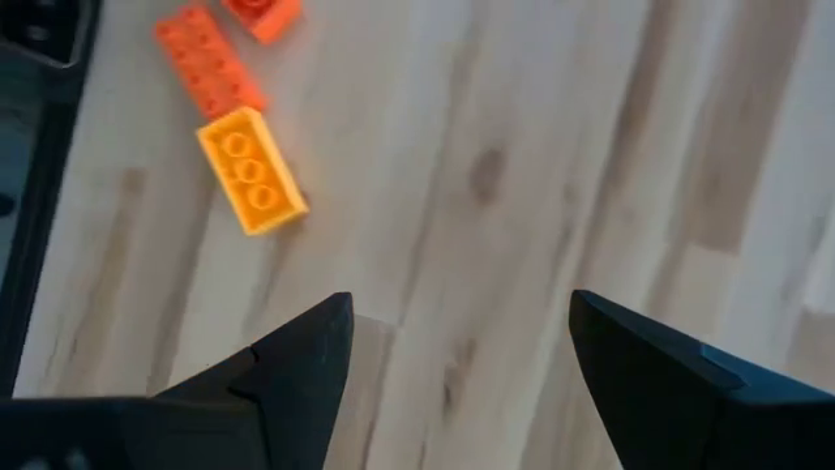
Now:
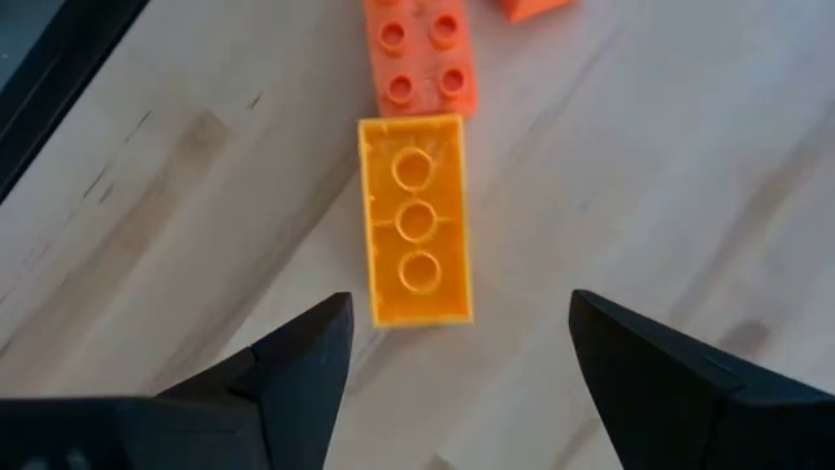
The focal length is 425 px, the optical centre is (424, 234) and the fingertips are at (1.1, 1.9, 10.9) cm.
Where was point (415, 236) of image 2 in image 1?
[252, 179]
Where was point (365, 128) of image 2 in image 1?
[202, 133]
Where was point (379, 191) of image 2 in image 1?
[224, 163]
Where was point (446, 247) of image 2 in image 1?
[272, 178]
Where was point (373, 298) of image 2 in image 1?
[242, 220]
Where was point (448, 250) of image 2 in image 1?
[274, 179]
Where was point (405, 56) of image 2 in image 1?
[206, 88]
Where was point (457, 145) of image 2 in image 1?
[252, 123]
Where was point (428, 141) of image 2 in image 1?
[239, 127]
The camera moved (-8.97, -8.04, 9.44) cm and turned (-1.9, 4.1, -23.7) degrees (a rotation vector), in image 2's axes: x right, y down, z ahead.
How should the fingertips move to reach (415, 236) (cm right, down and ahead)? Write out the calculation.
Match in image 1: (252, 179)
Lens distortion: small
Corrected for the turn = (252, 179) rotated by (1.9, -4.1, 23.7) degrees = (256, 90)
Disparity in x = 256 - 415 = -159 px
Pixels from centre = 256 - 424 = -168 px
Depth = (focal length · move right - pixels from centre · move ahead) / disparity = (425 · (-8.97) - (-168) · 9.44) / (-159) = (-3812.25 - (-1585.92)) / (-159) = -2226.33 / (-159) = 14.0 cm
Right of the camera = (x - centre x) · depth / focal length = (415 - 424) · 14.0 / 425 = -0.3 cm
Down from the camera = (y - centre y) · depth / focal length = (236 - 234) · 14.0 / 425 = 0.1 cm
Offset = (right, down, depth) - fingertips = (-0.3, 0.1, 14.0) - (1.1, 1.9, 10.9) = (-1.4, -1.8, 3.1) cm
Would the fingertips close on that exact spot? no
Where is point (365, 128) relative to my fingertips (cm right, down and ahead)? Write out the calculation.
Match in image 1: (202, 133)
Lens distortion: small
Corrected for the turn = (202, 133) rotated by (1.9, -4.1, 23.7) degrees = (226, 23)
Disparity in x = 226 - 365 = -139 px
Pixels from centre = 226 - 424 = -198 px
Depth = (focal length · move right - pixels from centre · move ahead) / disparity = (425 · (-8.97) - (-198) · 9.44) / (-139) = (-3812.25 - (-1869.12)) / (-139) = -1943.13 / (-139) = 14.0 cm
Right of the camera = (x - centre x) · depth / focal length = (365 - 424) · 14.0 / 425 = -1.9 cm
Down from the camera = (y - centre y) · depth / focal length = (128 - 234) · 14.0 / 425 = -3.5 cm
Offset = (right, down, depth) - fingertips = (-1.9, -3.5, 14.0) - (1.1, 1.9, 10.9) = (-3.0, -5.4, 3.1) cm
Would the fingertips close on that exact spot? no
